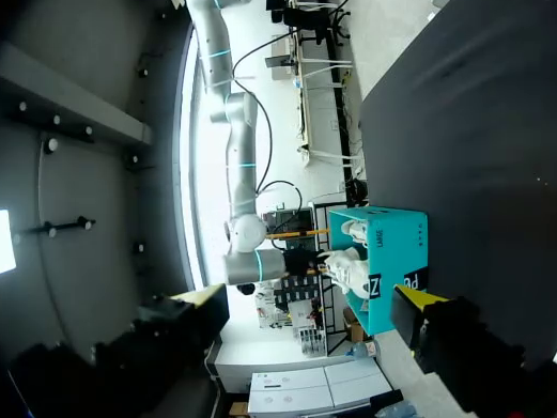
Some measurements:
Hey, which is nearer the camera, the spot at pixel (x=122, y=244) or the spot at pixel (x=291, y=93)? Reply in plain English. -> The spot at pixel (x=122, y=244) is closer to the camera.
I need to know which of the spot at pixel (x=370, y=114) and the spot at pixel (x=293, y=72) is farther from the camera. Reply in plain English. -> It would be the spot at pixel (x=293, y=72).
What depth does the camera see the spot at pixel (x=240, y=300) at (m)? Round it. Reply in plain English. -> Somewhere near 3.5 metres.
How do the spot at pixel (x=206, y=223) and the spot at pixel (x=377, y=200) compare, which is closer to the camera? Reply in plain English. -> Should be the spot at pixel (x=377, y=200).
